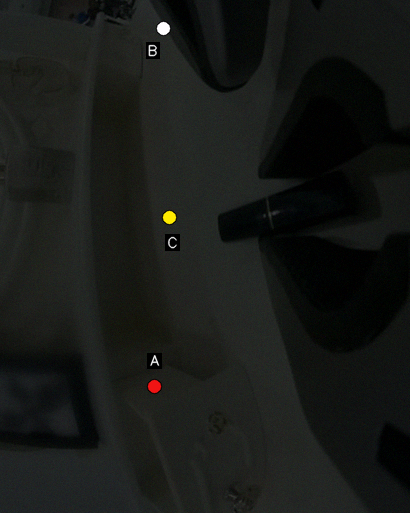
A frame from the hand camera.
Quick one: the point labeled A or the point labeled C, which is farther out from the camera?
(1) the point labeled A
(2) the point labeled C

(2) the point labeled C

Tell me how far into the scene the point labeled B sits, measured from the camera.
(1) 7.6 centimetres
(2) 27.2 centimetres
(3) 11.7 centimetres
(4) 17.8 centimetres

(4) 17.8 centimetres

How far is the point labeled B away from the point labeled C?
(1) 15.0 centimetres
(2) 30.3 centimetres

(2) 30.3 centimetres

